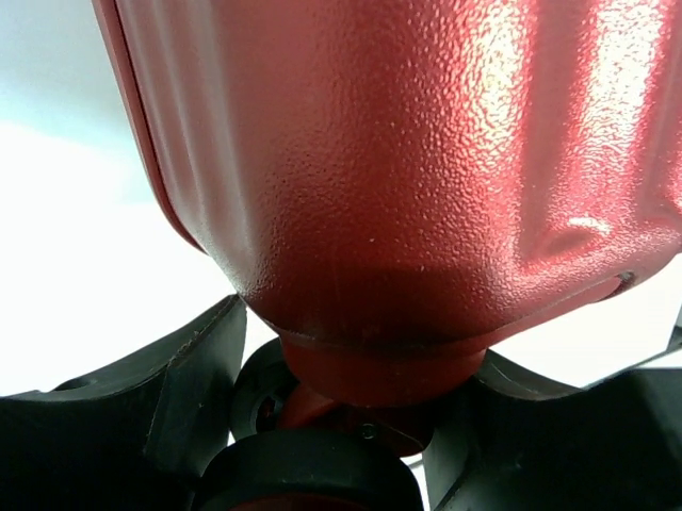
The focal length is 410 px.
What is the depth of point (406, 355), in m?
0.073
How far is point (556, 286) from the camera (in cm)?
6.8
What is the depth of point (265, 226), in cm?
6.7
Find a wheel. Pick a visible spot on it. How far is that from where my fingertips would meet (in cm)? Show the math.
Where the fingertips would meet: pixel (325, 310), depth ≈ 14.9 cm
Wheel: pixel (282, 468), depth ≈ 7.8 cm
Ahead = object depth − fingertip depth = 7.8 − 14.9 = -7.1 cm
Right of the fingertips ≈ -0.5 cm
Down from the fingertips ≈ 2.1 cm
Straight-line distance = √(ahead² + right² + down²) = √((-7.1)² + (-0.5)² + 2.1²) = 7.4 cm
